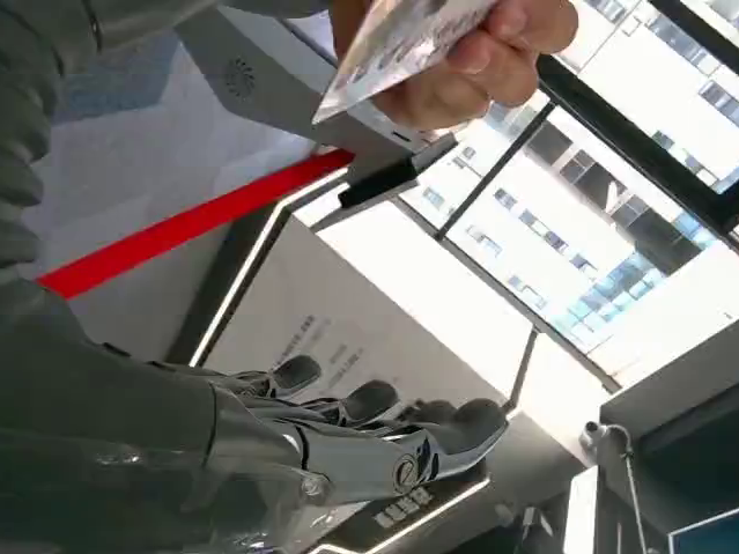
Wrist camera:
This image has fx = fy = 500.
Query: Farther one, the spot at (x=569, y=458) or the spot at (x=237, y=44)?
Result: The spot at (x=569, y=458).
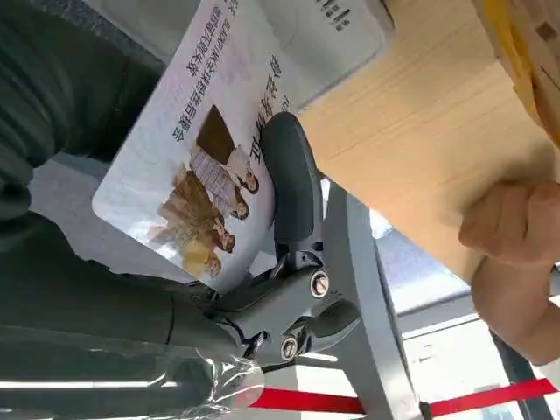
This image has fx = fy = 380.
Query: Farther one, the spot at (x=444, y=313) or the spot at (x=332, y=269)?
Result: The spot at (x=444, y=313).
